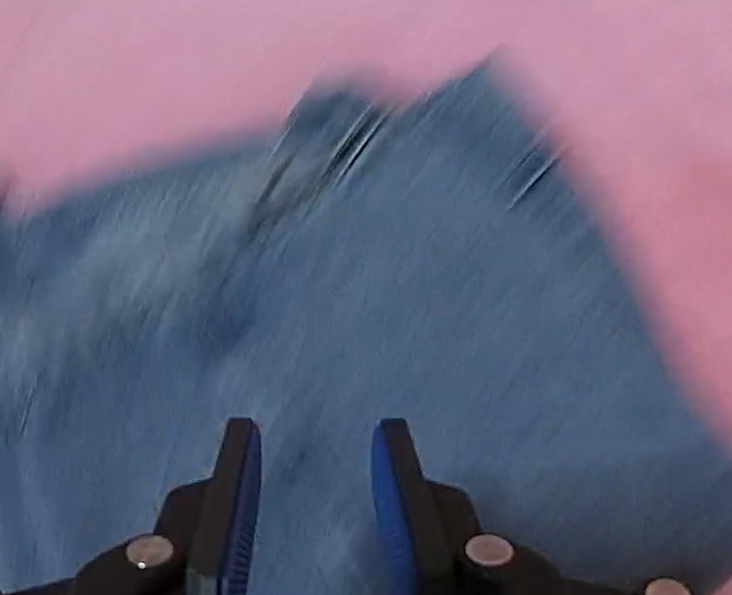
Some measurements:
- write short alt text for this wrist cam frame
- A blurry view of an open gripper over blue denim-like fabric on a pink surface.
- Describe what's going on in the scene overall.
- A black two-finger gripper with blue inner pads is open at the bottom of the frame. In front of it is a large piece of blue, denim-like fabric, with a pink surface visible behind it. The image has noticeable motion blur, so fine details of the cloth are hard to make out.
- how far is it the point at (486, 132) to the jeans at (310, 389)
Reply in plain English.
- That's roughly 4.6 inches.
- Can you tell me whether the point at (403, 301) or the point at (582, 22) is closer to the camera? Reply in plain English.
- Going with the point at (403, 301).
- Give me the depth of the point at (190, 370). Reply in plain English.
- Depth: 8.9 inches.
